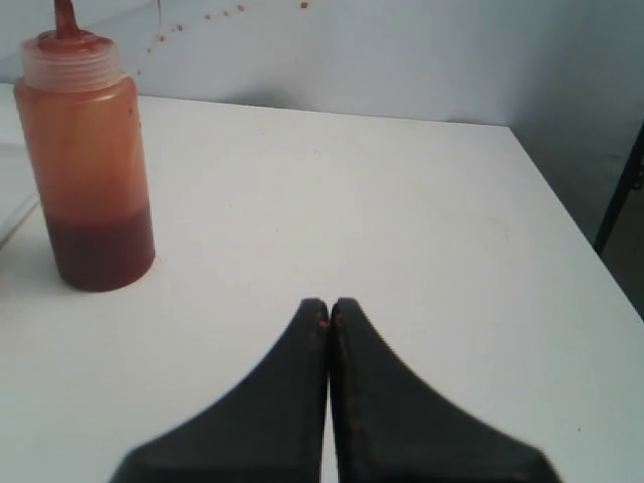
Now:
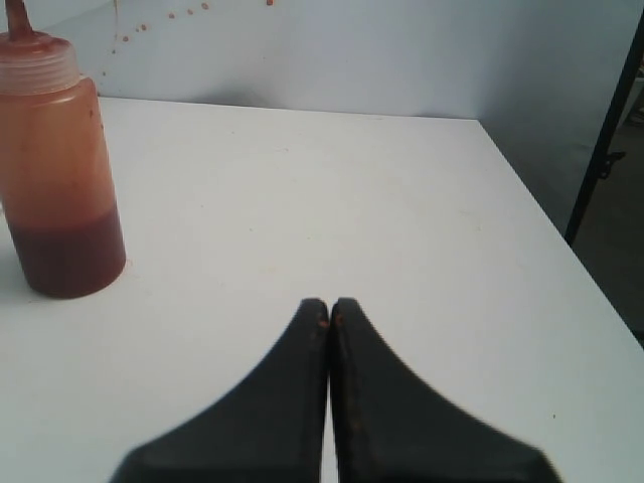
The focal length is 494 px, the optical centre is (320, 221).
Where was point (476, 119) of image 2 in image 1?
[506, 126]
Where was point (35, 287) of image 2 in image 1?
[67, 280]
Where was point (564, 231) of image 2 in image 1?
[593, 240]
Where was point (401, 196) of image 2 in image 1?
[429, 202]
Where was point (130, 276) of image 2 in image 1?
[158, 272]
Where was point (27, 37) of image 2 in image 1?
[74, 36]
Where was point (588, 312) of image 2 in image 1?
[618, 326]
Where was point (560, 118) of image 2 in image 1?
[594, 127]
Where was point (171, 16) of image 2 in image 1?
[207, 17]
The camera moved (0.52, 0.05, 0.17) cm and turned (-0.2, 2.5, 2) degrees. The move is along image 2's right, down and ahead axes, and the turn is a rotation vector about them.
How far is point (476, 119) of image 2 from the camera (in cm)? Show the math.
In image 1: (506, 126)
Lens distortion: small
With the camera's turn undone = (506, 126) rotated by (0.2, -2.5, -2) degrees = (479, 120)
Parallax in x = 479 - 476 = 3 px, too small to triangulate
Depth by eye: about 73.1 cm
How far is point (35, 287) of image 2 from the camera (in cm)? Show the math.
In image 1: (67, 280)
Lens distortion: small
With the camera's turn undone = (67, 280) rotated by (0.2, -2.5, -2) degrees = (42, 289)
Parallax in x = 42 - 35 = 7 px, too small to triangulate
Depth by eye: about 36.5 cm
